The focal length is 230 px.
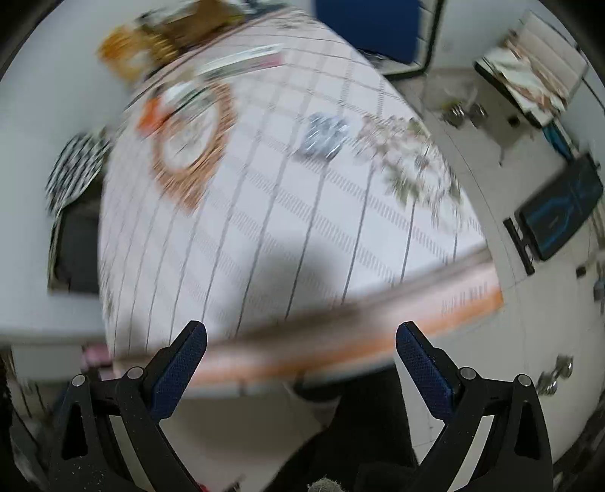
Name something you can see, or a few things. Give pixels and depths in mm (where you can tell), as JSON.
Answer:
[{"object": "wrapper", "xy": [323, 134], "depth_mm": 291}, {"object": "pale tiled floor", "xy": [524, 321]}]

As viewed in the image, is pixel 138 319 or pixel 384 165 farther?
pixel 138 319

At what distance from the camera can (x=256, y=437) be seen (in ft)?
3.053

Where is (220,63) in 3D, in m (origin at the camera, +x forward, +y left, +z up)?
(0.399, 0.192, 0.472)

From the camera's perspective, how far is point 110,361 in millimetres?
352

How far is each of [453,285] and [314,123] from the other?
0.921 feet

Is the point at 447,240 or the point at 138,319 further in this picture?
the point at 138,319

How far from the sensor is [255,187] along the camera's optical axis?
30.5cm

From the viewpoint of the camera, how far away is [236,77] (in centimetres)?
37.2

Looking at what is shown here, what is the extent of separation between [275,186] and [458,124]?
4.177ft

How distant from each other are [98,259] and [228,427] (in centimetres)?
108.0

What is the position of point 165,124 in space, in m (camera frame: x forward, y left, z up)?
(0.409, 0.309, 0.306)

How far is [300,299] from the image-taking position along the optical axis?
0.265 meters

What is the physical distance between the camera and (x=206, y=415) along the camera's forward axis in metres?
1.018

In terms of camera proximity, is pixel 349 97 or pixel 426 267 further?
pixel 349 97

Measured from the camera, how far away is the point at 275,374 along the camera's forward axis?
0.258m

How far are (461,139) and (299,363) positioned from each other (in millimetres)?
1341

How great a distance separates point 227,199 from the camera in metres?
0.315
